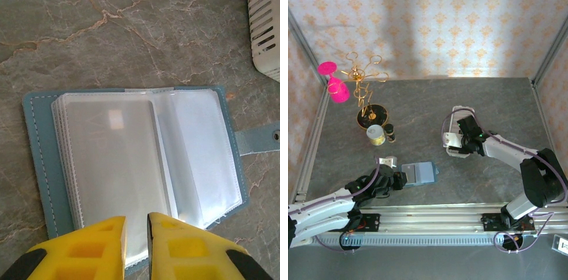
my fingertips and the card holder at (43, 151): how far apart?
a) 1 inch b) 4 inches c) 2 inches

c

